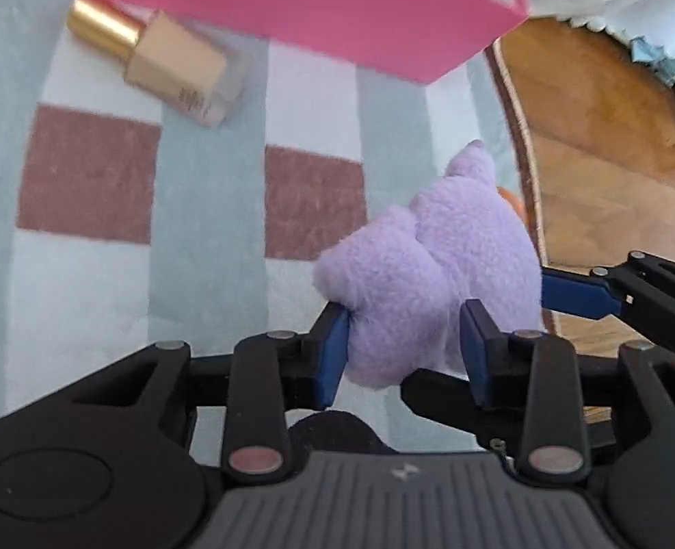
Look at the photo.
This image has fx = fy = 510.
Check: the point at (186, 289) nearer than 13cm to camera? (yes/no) No.
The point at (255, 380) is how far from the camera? 8.8cm.
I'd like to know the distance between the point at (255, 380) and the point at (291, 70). 27.2cm.
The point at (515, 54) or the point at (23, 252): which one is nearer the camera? The point at (23, 252).
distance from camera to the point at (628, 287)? 18.9cm.
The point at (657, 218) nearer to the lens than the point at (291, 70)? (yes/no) No.
